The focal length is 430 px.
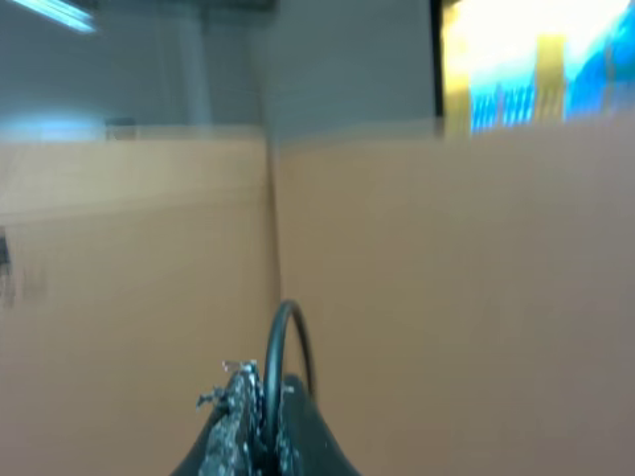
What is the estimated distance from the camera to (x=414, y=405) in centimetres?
68.1

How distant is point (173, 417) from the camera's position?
35.83 inches

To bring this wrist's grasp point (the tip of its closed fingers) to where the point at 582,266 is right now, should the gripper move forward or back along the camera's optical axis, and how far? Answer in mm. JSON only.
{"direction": "forward", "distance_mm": 373}

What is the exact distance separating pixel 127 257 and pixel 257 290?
0.992 ft

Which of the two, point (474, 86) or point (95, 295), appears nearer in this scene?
point (95, 295)

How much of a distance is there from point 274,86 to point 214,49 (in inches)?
23.17

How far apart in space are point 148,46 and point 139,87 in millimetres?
336

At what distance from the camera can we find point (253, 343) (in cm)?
100.3

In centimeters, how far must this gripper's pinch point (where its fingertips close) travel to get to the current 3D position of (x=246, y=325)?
92.3

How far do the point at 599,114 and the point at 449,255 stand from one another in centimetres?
23.4

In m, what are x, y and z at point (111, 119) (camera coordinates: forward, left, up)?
(3.151, 1.584, 0.912)

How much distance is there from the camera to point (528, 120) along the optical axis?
0.48 metres

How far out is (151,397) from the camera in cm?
87.8

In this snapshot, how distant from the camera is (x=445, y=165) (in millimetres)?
579

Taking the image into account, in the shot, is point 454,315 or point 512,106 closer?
point 454,315

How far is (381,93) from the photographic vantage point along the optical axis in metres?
2.81

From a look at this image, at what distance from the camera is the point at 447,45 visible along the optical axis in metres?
2.42

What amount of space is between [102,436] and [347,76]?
2736 mm

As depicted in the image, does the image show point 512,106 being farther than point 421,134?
Yes

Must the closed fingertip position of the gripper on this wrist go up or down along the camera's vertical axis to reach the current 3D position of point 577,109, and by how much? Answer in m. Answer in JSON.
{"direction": "up", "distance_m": 0.163}

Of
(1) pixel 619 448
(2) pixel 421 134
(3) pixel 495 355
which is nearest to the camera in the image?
(1) pixel 619 448

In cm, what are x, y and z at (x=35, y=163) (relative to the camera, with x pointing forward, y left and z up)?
(73.7, 51.9, 13.7)

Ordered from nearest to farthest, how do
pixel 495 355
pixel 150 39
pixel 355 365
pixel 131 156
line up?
1. pixel 495 355
2. pixel 355 365
3. pixel 131 156
4. pixel 150 39

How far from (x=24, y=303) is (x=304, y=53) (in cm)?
301.9

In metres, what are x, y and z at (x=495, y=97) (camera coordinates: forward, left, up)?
(2.266, -0.898, 0.718)

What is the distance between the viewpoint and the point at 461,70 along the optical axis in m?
2.39

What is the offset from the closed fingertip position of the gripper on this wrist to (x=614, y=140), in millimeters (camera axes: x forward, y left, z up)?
(332, -286, 126)
